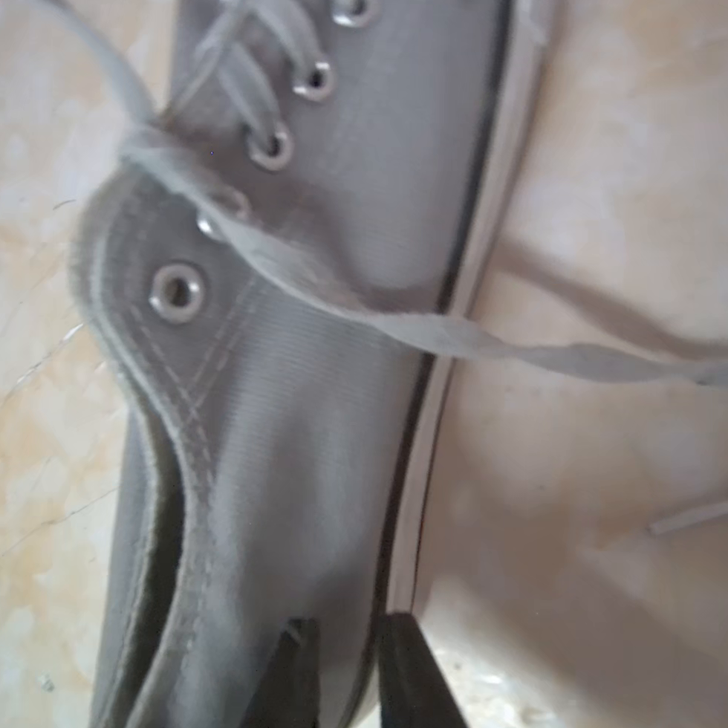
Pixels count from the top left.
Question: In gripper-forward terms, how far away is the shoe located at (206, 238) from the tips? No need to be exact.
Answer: I'd say 2 cm.

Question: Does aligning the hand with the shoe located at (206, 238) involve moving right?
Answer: No.

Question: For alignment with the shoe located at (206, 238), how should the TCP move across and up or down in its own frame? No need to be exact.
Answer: Move 2 cm left and 7 cm up.

